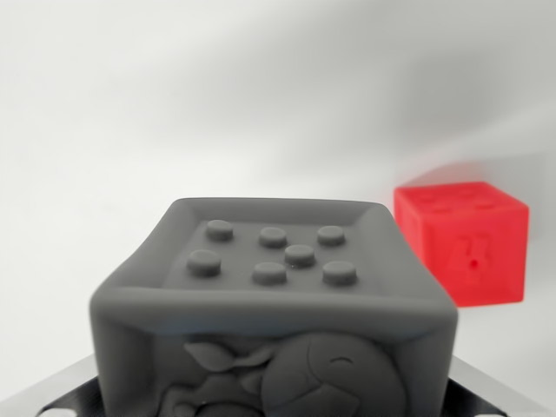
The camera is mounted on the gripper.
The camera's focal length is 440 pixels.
**What's the z-distance of the spot at pixel (446,56) from the camera? Tell me briefly.**
Close to 246 mm.

**please estimate depth for the spot at pixel (71,143)
Tell me briefly.**
Approximately 262 mm.

**Determine the additional camera distance of the spot at pixel (29,255) over the spot at pixel (334,60). Tell me briefly.**
37 mm farther.

**depth of the spot at pixel (357,350)
Tell me briefly.**
71 mm.

**From the camera, how far is the spot at pixel (313,152)? Tell me briefly.**
The depth is 262 mm.

**how far between the spot at pixel (357,350) and the spot at pixel (313,152)
Tell me briefly.**
I get 200 mm.

